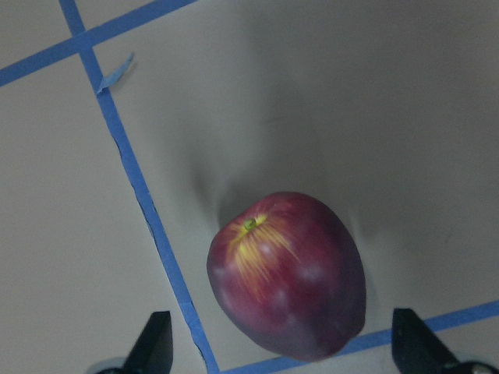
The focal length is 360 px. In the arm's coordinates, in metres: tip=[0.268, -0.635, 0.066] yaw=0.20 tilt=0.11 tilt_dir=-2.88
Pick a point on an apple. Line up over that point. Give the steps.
Apple: pixel (290, 274)
Going straight down, the gripper lands at: (280, 313)
Gap right in the image ≈ 0.005 m
Gap up in the image ≈ 0.017 m
Image right, in the arm's axes = (cos(yaw), sin(yaw)) = (cos(0.20), sin(0.20)) = (0.980, 0.199)
Image up, in the arm's axes = (-sin(yaw), cos(yaw)) = (-0.199, 0.980)
Move = gap right × image right + gap up × image up = 0.005 × (0.980, 0.199) + 0.017 × (-0.199, 0.980) = (0.002, 0.018) m
Goal = tip + move = (0.268, -0.635) + (0.002, 0.018) = (0.270, -0.617) m
Distance to move = √(0.002² + 0.018²) = 0.018 m
Lined up to begin with (within 0.02 m)? 0.018 < 0.02, so yes
